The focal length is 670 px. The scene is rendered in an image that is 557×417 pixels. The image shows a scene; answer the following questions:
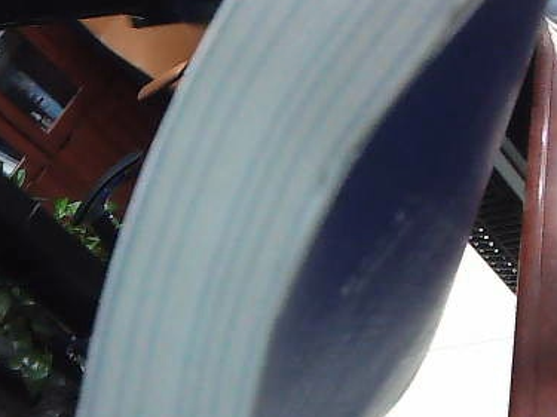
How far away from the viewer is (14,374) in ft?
6.077

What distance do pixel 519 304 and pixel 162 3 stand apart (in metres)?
0.285

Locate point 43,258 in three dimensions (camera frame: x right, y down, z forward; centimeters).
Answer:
(-16.6, 3.6, 46.9)

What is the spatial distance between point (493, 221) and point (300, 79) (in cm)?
63.2

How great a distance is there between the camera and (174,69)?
2.520 m

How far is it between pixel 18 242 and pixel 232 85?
441 millimetres

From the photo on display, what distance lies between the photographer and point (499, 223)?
65.2cm

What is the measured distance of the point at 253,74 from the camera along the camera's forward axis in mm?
56

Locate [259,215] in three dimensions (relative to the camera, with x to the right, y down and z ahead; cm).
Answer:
(-0.2, 0.1, 5.7)

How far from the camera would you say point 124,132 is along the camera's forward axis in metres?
2.662

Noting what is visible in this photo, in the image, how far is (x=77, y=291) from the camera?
1.588ft

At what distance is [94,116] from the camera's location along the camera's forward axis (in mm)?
2595

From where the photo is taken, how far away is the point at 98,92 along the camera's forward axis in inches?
103.26

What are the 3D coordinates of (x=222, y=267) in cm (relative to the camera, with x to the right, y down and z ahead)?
(-0.5, 0.5, 5.6)

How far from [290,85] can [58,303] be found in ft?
1.492

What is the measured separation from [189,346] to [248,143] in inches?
0.69

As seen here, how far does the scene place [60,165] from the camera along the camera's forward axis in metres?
2.439
